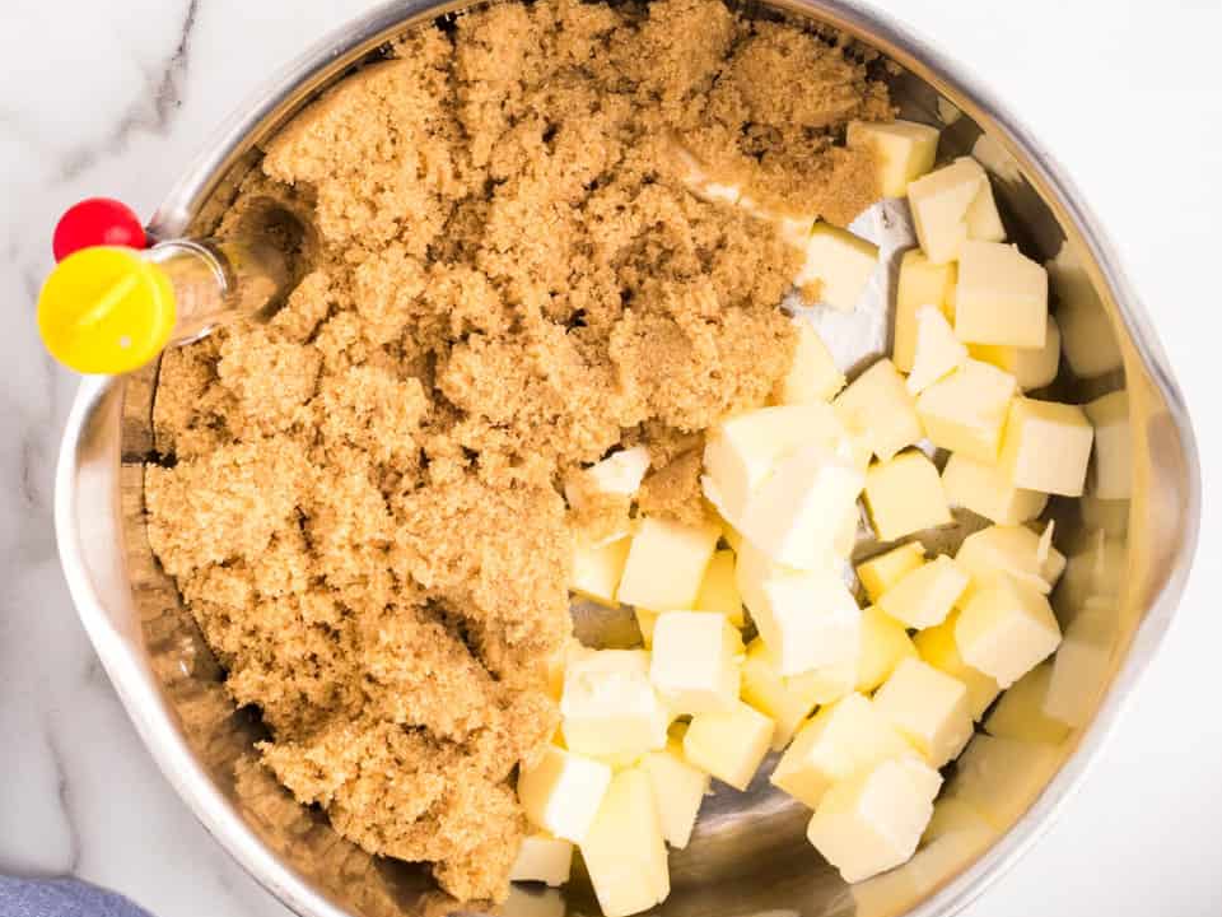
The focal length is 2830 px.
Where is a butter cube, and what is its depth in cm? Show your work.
Location: (626, 847)
Opposite edges: (626, 772), (626, 911)
Apparent span = 911 - 772 = 139 px
Physical span ≈ 2.4 cm
Distance from the camera = focal length × physical span / apparent span = 2830 × 2.4 / 139 = 48.9 cm
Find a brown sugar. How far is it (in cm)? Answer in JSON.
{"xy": [485, 377], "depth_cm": 46.6}
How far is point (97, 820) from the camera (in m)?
0.526
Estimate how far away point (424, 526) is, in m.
0.463
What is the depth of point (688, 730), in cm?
49.5
